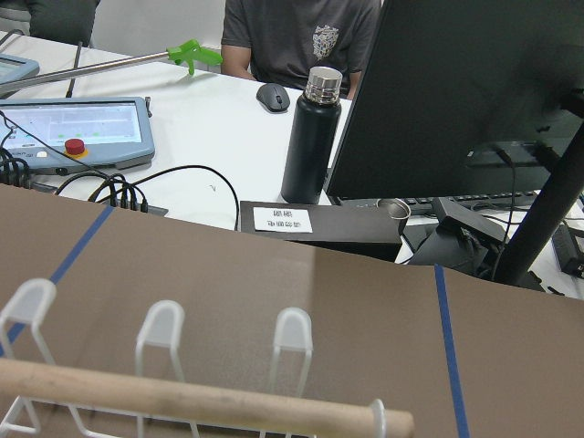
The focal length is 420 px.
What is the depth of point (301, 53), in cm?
126.6
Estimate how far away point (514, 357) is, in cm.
42.8
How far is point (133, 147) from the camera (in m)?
0.731
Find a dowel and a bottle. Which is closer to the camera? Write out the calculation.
Dowel: at (210, 405), depth ≈ 17.1 cm
Bottle: at (317, 113), depth ≈ 62.1 cm
Depths: 17.1 < 62.1
Closer: dowel
